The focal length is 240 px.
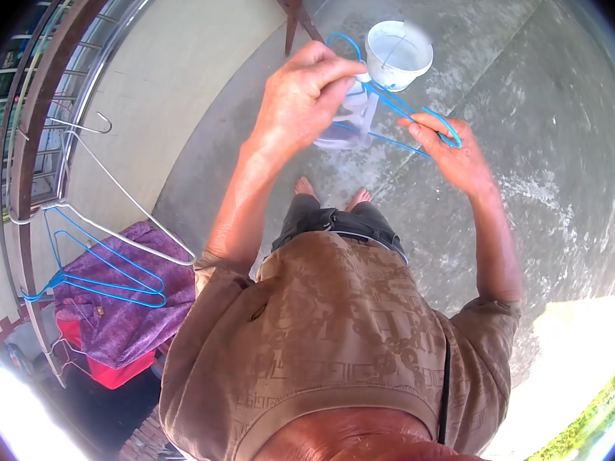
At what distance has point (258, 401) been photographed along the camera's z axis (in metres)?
0.143

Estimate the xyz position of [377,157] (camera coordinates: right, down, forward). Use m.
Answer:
(0.381, -0.404, 1.223)

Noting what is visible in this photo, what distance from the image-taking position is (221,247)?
0.973 ft

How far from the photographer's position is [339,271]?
0.872 feet

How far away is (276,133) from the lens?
206 millimetres

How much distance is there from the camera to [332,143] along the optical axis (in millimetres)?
482

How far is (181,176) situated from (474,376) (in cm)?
175.6

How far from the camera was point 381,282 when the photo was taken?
10.86 inches

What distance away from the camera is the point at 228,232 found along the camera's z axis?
0.934 ft

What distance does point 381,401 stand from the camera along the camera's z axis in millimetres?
129

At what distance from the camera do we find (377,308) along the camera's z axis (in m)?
0.221

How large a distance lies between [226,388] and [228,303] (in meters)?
0.112

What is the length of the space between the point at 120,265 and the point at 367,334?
92.3 cm

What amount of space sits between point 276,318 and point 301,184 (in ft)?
3.760

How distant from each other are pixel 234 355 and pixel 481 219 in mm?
326

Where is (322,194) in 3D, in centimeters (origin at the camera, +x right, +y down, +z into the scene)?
(8.2, -20.1, 131.3)

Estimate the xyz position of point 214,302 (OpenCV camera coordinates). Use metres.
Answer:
(-0.108, 0.082, 0.248)
